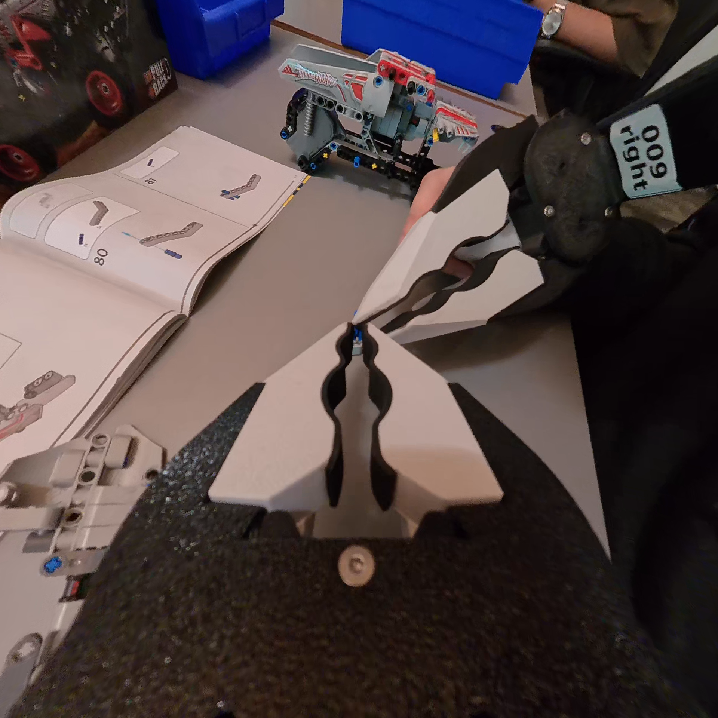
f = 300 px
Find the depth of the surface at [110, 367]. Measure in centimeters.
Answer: roughly 15.8 cm
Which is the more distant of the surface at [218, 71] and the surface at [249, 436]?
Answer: the surface at [218, 71]
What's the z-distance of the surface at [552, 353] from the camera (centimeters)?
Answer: roughly 24.3 cm
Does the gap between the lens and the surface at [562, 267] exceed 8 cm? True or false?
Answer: true
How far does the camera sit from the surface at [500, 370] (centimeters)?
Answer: roughly 22.4 cm
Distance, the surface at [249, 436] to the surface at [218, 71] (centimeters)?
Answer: roughly 47.0 cm
